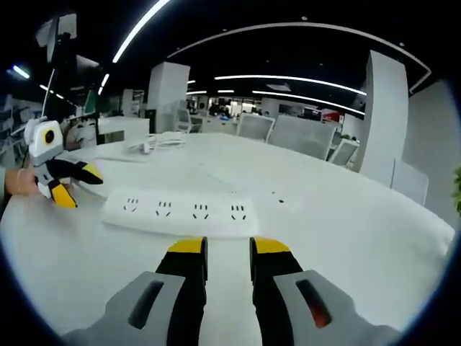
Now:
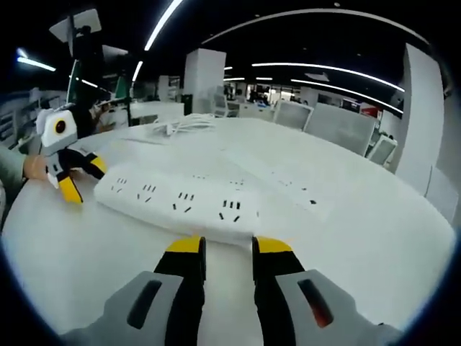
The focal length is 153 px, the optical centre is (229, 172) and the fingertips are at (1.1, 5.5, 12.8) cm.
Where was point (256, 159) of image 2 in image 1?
[231, 172]
